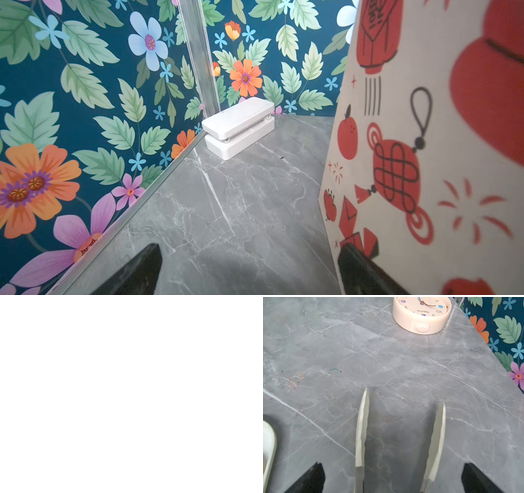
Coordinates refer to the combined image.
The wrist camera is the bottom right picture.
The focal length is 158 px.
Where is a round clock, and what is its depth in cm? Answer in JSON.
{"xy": [422, 308], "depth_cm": 33.3}
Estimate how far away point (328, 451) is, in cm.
19.1
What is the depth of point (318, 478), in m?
0.090
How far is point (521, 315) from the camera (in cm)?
32.8
